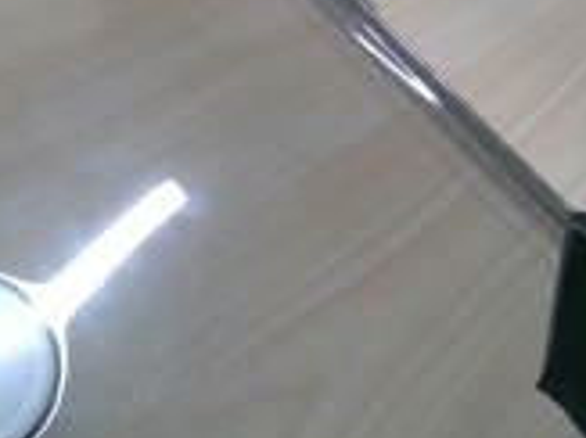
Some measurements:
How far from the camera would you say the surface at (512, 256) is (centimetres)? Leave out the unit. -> 20.7
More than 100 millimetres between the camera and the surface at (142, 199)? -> yes
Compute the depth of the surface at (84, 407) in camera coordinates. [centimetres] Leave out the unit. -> 14.2
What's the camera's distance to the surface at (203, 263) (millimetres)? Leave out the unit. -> 168
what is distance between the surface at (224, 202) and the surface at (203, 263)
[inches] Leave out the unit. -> 0.7
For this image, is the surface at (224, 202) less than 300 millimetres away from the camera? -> yes
